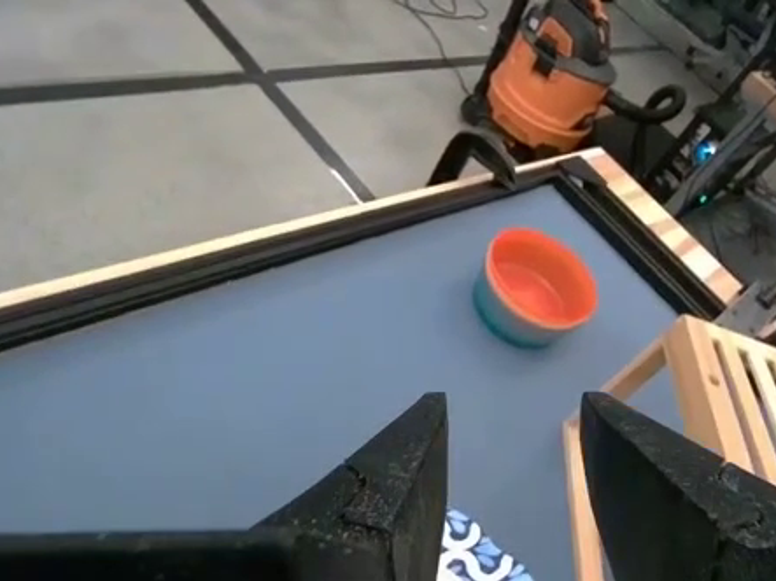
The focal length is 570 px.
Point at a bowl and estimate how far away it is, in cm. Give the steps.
Pixel: (535, 287)
Edge pixels: (489, 248), (571, 330)
Apparent size = sqrt((571 - 489)^2 + (330 - 248)^2) = 116 px
Actual size ≈ 11.6 cm
Distance = focal length * actual size / apparent size = 570 * 11.6 / 116 = 57.0 cm
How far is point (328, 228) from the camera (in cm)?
54.2
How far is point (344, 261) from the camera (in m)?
0.540
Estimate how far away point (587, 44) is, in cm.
237.5
